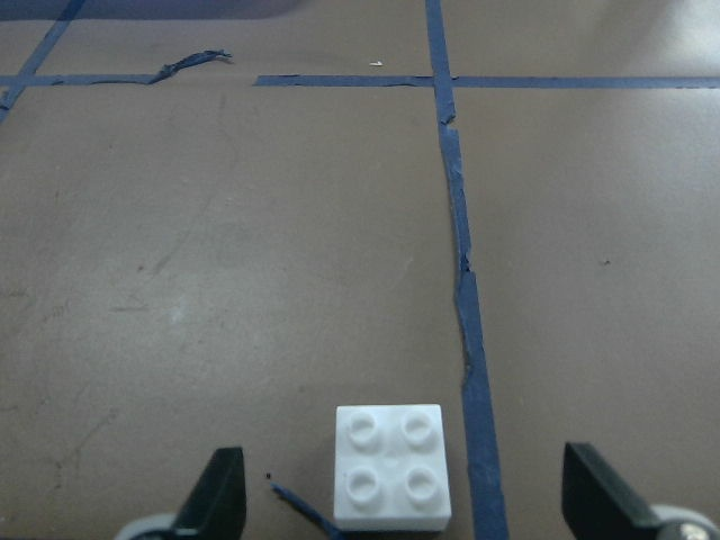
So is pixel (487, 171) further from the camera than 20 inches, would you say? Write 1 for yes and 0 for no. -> 0
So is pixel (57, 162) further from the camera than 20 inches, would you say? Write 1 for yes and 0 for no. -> 0
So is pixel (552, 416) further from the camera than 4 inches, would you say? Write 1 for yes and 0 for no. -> 1
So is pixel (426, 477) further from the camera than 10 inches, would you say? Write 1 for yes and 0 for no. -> 0
